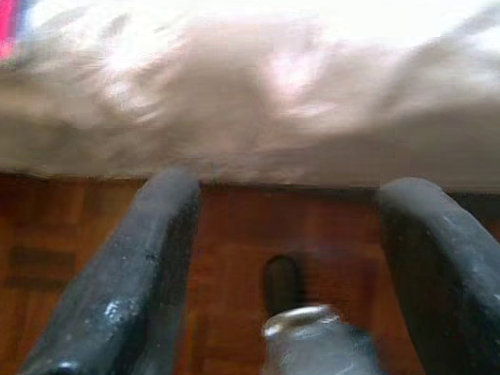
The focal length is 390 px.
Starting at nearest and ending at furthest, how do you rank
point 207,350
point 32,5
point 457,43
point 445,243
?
point 445,243, point 457,43, point 32,5, point 207,350

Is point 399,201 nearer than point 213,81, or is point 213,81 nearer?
point 399,201

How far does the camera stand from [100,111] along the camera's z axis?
0.291 m

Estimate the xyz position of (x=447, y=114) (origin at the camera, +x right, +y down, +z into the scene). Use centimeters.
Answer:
(13.1, -4.9, 24.6)

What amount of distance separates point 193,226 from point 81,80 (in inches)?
9.39

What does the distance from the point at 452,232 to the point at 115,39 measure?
10.74 inches

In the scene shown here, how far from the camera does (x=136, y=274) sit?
2.39 inches

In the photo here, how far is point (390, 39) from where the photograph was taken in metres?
0.244

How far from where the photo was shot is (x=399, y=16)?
0.244m

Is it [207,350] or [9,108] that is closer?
[9,108]

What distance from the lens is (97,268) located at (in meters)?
0.062

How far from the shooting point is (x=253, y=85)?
0.265 m

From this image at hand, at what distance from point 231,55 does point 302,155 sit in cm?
8.9

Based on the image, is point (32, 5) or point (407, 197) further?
point (32, 5)

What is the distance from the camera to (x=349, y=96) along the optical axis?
25.5 cm

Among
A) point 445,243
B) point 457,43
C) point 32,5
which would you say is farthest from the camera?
point 32,5

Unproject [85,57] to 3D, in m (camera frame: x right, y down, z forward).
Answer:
(-0.121, -0.096, 0.279)

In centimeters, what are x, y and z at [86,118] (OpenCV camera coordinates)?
(-12.7, -5.4, 29.6)

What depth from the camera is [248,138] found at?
284mm

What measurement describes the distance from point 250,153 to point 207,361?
0.545m

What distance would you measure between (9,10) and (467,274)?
337 millimetres

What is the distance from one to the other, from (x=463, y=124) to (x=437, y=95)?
0.092 feet

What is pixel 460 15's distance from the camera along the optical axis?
0.779 ft
